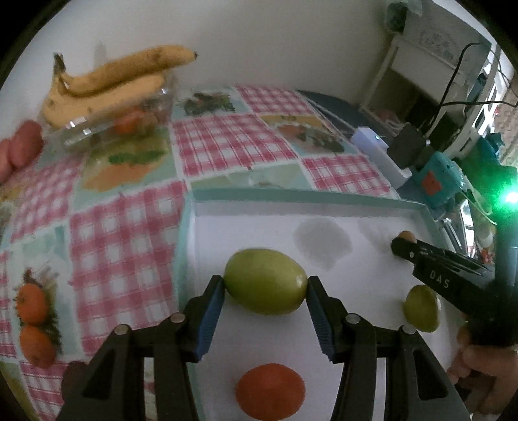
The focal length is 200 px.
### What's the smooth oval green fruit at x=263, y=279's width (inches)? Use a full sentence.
Edge to edge, the smooth oval green fruit at x=263, y=279 spans 1.9 inches.

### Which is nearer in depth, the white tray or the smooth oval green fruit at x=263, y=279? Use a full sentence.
Comparing how far the white tray and the smooth oval green fruit at x=263, y=279 are from the camera, the nearer is the smooth oval green fruit.

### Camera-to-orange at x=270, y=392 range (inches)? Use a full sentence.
As far as I can tell, the orange at x=270, y=392 is 3.0 inches from the camera.

